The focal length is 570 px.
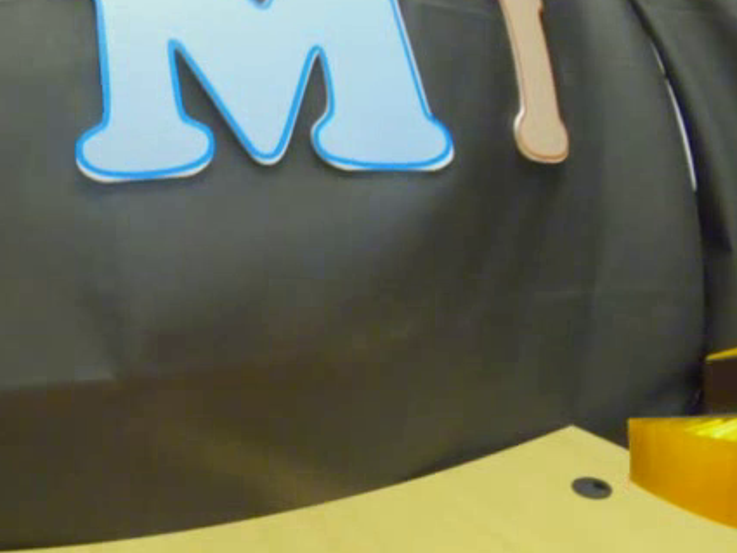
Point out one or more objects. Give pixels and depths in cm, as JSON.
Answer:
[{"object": "black cloth wall", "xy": [42, 304], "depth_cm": 37.5}]

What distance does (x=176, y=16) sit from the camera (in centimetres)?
42.9

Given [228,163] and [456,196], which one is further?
[456,196]

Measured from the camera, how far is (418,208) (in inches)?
23.68

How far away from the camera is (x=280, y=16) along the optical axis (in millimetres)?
492

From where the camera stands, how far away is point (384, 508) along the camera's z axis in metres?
0.536

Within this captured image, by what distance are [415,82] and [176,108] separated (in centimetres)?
28.9

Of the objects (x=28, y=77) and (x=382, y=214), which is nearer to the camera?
(x=28, y=77)

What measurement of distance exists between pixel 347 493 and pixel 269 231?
0.342 meters

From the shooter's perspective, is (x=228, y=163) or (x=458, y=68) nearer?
(x=228, y=163)

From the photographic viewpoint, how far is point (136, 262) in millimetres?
418

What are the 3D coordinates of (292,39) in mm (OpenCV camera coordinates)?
(-47, -258, 499)

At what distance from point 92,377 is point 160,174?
0.658 ft

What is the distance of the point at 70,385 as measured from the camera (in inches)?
15.23

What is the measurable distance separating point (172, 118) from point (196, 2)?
138 millimetres

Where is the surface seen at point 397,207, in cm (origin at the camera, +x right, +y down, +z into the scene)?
(3.4, -7.9, 58.2)

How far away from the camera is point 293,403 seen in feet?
1.710

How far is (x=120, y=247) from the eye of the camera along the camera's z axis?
0.411 m
